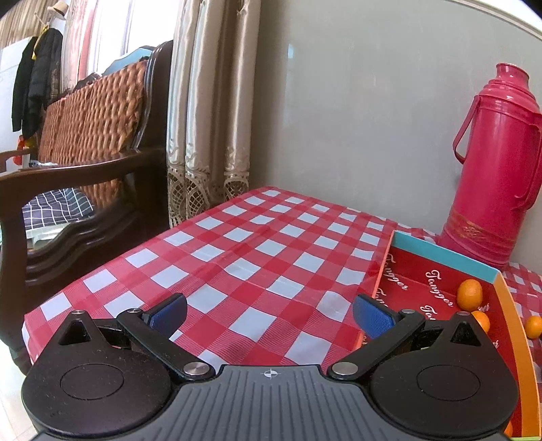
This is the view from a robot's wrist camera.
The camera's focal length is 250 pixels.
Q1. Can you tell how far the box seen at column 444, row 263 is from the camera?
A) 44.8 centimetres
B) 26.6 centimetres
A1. B) 26.6 centimetres

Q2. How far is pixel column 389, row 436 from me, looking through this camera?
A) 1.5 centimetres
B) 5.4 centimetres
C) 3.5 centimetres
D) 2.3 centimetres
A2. C) 3.5 centimetres

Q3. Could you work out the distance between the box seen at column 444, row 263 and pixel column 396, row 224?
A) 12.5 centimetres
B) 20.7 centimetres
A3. B) 20.7 centimetres

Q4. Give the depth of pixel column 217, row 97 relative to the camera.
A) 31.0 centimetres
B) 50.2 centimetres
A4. B) 50.2 centimetres

